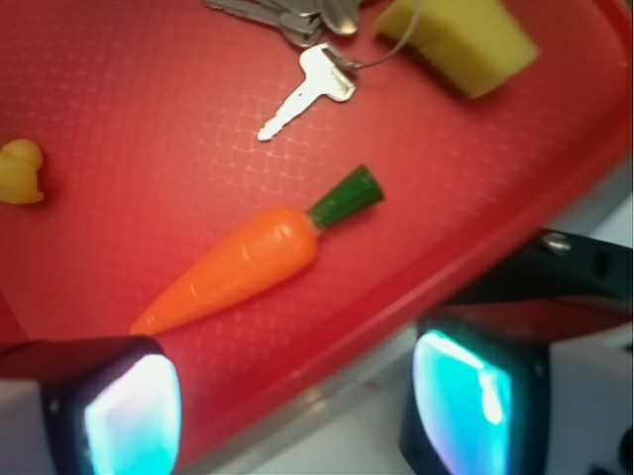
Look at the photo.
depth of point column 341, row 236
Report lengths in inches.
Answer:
6.0
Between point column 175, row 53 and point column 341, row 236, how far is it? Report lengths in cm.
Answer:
11.8
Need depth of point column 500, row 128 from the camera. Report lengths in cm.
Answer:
15.2
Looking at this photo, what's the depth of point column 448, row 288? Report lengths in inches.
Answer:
5.5
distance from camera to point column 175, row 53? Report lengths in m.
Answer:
0.152
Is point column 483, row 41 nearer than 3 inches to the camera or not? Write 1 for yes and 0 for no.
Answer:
0
